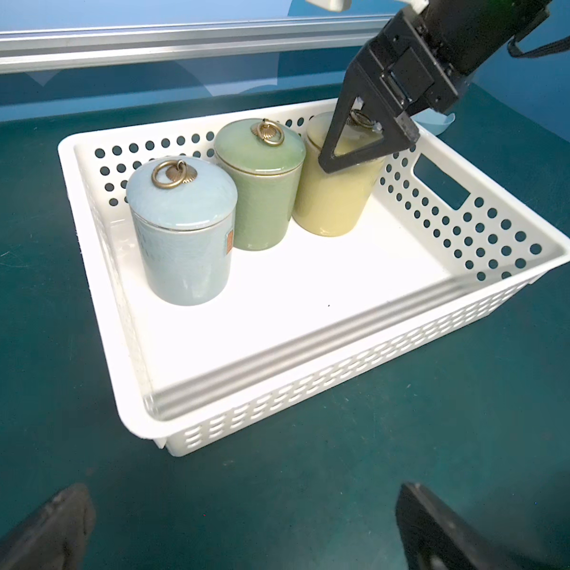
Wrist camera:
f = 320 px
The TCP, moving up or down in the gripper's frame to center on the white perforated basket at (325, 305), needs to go 39 mm down.
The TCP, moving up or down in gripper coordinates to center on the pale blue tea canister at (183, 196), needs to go 54 mm up.
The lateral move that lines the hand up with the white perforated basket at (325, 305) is 71 mm right.
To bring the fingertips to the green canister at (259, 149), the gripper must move 11 mm right, 79 mm up and 213 mm forward.
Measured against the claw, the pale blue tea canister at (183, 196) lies left.
